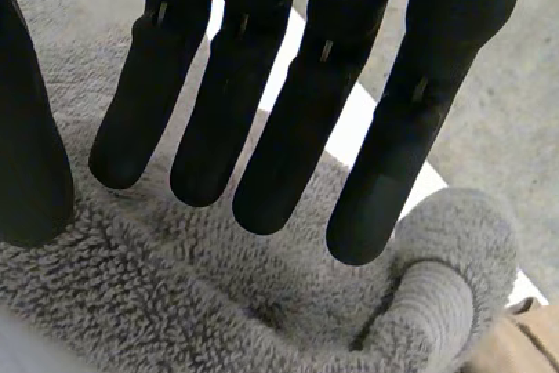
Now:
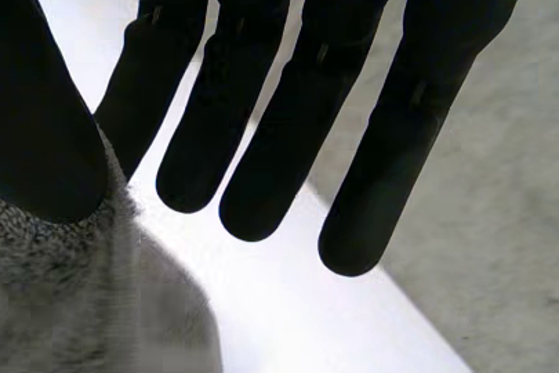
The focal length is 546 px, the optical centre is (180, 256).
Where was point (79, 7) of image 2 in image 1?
out of view
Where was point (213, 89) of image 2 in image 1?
moved
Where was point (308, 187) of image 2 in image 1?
hidden
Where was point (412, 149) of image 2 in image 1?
on the gripper
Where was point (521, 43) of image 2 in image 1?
out of view
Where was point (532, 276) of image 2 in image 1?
out of view
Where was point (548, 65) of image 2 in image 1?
out of view
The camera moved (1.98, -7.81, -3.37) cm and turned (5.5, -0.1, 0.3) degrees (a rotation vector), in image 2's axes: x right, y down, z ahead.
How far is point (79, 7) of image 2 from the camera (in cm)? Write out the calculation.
Same point in image 1: out of view, so can't triangulate
Depth by eye ≈ 57.7 cm
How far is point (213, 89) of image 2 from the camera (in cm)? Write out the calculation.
Same point in image 1: it moved, so can't triangulate
Depth by eye ≈ 13.4 cm
